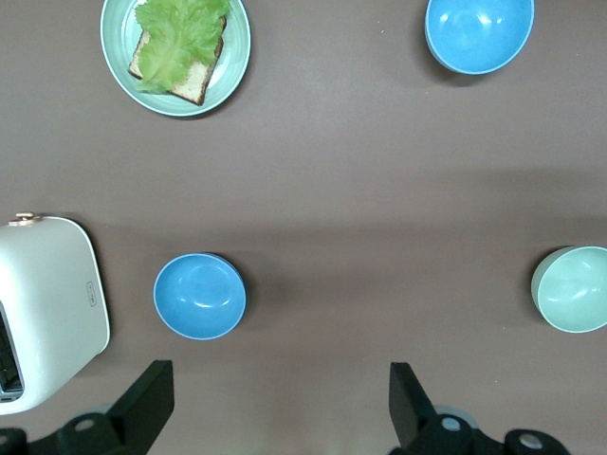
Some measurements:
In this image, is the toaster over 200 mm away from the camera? yes
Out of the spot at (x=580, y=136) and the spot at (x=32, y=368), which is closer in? spot at (x=32, y=368)
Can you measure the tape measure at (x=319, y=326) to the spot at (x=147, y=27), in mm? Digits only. not visible
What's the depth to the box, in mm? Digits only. not in the image
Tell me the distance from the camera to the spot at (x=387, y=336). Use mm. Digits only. 604
